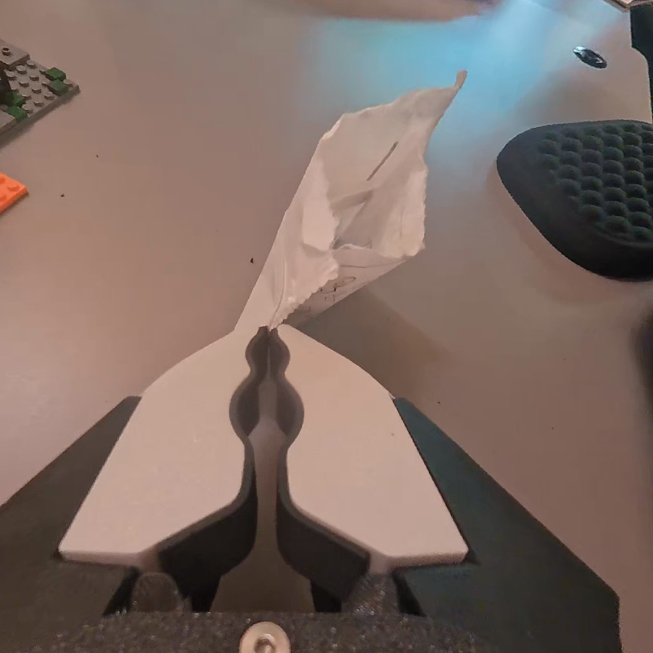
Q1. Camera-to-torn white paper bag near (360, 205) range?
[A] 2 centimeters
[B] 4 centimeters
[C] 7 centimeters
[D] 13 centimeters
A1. D

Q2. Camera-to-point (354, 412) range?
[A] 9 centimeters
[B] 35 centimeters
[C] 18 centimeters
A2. A

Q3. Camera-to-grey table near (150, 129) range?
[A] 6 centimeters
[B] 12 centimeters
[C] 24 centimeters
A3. C

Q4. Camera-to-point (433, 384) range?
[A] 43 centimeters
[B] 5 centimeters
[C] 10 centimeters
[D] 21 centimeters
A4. D

